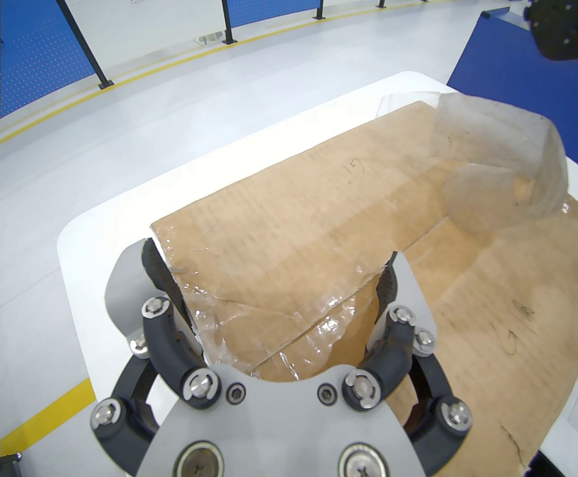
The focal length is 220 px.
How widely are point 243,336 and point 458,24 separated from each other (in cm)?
540.6

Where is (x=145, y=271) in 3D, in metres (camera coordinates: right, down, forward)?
(-0.056, 0.013, 0.081)

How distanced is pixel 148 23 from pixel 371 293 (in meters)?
3.036

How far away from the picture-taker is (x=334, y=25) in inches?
110.76

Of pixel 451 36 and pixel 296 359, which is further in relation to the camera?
pixel 451 36

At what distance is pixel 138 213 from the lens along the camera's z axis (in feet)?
1.138

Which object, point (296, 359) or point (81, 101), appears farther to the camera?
point (81, 101)

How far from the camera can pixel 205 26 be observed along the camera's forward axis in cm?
220.9

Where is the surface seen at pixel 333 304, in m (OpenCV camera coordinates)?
(0.026, 0.038, 0.125)

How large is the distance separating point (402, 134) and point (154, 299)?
241 mm

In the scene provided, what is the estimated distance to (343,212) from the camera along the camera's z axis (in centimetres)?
15.7

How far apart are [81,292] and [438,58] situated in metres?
3.606

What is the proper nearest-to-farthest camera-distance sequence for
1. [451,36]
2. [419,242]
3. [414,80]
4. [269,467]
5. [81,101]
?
[269,467] → [419,242] → [414,80] → [81,101] → [451,36]

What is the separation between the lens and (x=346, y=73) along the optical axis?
2.081 meters

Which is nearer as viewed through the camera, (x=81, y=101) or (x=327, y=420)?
(x=327, y=420)

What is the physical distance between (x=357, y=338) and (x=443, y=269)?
7.5 cm

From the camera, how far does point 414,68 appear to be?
2.194 meters

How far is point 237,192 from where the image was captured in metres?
0.163

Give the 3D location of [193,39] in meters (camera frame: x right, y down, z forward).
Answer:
(-1.056, -2.214, 2.268)

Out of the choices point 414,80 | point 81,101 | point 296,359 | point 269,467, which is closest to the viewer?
point 269,467

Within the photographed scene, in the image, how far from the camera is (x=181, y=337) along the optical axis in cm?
7.3

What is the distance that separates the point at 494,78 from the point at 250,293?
109.3cm

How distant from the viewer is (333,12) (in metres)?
3.100
